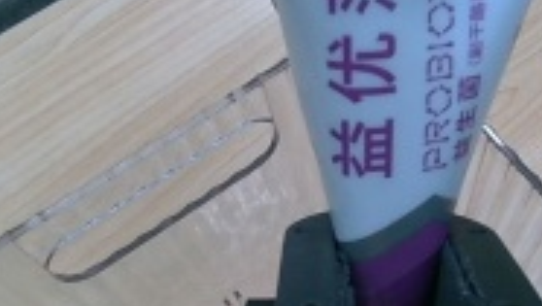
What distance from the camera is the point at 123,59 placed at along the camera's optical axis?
0.975ft

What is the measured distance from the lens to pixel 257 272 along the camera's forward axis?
0.557 feet

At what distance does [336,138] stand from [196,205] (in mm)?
63

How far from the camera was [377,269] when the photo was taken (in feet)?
0.286

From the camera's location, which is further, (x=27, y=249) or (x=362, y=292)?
(x=27, y=249)

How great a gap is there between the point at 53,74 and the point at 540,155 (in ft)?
0.696

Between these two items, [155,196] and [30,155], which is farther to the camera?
[30,155]

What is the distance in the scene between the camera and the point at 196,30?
30.0cm

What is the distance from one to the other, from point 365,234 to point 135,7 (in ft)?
0.835

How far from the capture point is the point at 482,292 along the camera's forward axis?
0.077 metres

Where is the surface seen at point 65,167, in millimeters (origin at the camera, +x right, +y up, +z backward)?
(-84, -7, -268)

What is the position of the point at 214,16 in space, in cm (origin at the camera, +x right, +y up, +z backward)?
(-2.5, 6.2, -30.4)

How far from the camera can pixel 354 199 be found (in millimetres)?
83

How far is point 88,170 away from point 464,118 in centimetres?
21.2

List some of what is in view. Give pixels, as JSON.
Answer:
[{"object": "clear plastic box", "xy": [141, 199]}]

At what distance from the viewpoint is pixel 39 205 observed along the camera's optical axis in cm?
25.9

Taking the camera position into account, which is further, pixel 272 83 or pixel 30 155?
pixel 30 155

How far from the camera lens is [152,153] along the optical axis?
120mm
